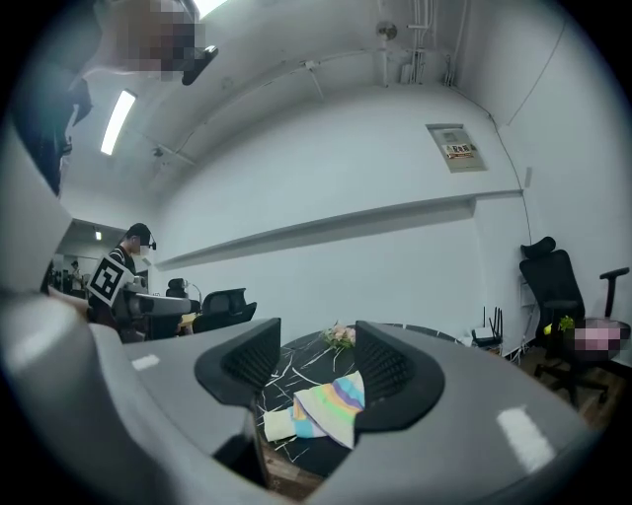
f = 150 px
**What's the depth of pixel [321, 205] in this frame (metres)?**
1.145 metres

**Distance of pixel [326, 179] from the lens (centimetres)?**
116.5 centimetres

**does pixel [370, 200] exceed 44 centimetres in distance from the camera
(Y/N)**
Y

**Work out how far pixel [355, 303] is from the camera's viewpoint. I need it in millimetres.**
1110 millimetres

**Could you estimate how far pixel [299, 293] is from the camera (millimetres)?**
1254 millimetres

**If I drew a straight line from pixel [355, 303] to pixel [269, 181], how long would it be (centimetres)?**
135.6 centimetres

